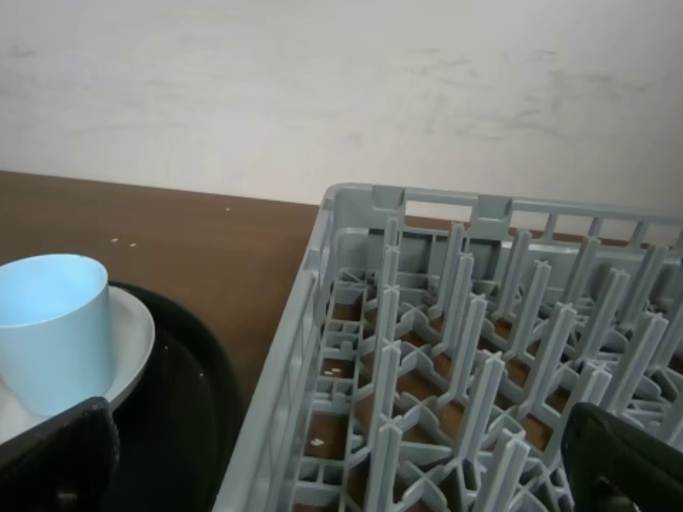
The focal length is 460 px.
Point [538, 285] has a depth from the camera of 0.345 m.
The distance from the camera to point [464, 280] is 0.339 m.
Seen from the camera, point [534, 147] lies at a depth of 0.568 m.
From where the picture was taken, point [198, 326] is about 0.362 m away.
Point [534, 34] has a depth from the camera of 0.510 m.
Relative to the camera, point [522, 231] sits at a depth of 0.411 m.
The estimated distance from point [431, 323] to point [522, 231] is 0.116 m.
